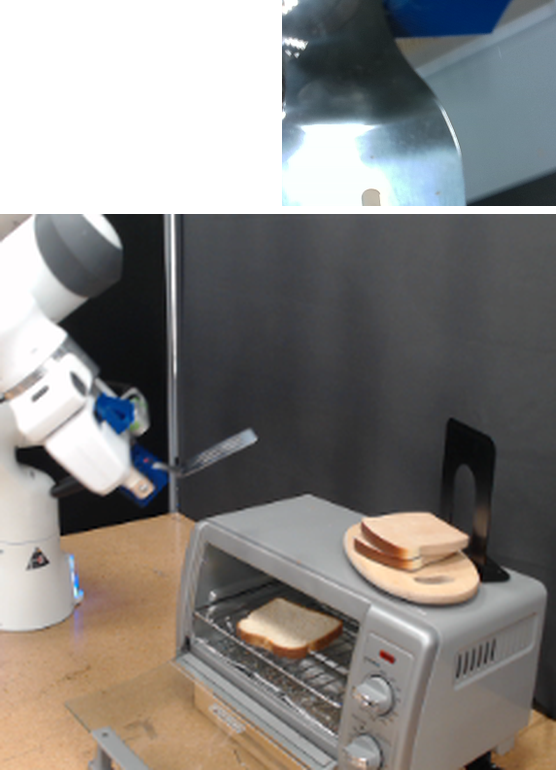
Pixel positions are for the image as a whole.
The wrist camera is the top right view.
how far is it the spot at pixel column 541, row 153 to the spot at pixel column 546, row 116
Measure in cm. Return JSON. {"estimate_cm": 5.0}
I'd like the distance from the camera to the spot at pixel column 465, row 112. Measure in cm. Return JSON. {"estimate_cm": 21.9}
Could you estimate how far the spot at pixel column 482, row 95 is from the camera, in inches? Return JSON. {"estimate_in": 8.3}
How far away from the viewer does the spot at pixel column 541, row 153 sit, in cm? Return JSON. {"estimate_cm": 27.0}
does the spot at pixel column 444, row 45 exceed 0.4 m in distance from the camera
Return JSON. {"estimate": false}
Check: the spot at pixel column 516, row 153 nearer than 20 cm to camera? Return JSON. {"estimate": false}
